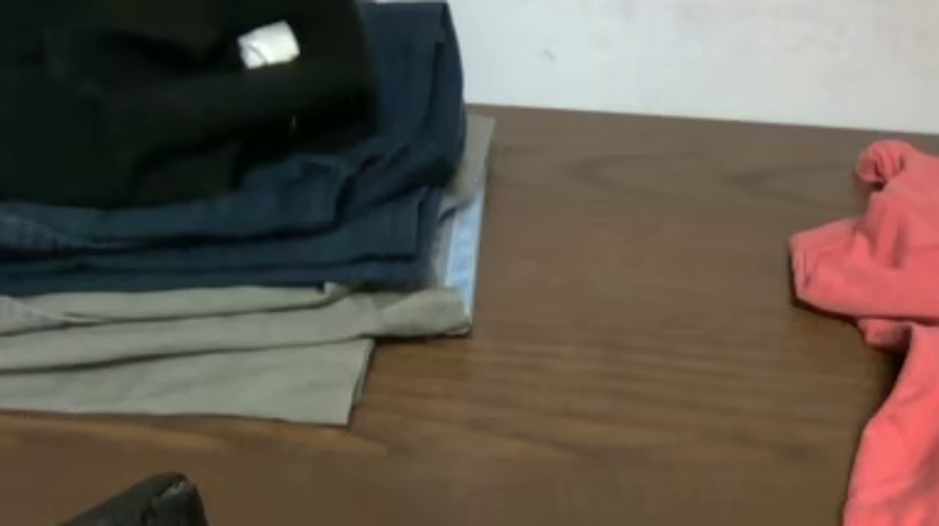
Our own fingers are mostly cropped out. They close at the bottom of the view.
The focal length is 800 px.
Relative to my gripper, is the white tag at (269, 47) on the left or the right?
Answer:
left
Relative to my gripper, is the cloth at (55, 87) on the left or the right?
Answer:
left
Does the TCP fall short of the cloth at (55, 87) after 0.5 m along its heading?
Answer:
no
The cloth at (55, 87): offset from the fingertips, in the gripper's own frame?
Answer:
left 0.245 m / down 0.028 m / forward 0.284 m
